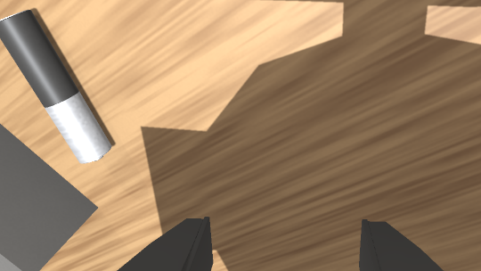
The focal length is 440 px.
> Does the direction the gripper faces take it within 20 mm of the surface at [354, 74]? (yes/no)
No.
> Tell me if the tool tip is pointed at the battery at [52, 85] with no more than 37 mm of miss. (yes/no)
No.
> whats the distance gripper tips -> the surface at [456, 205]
Around 48 mm.
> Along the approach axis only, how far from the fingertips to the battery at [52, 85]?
Around 20 mm.
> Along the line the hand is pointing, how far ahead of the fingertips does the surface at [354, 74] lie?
Around 14 mm.
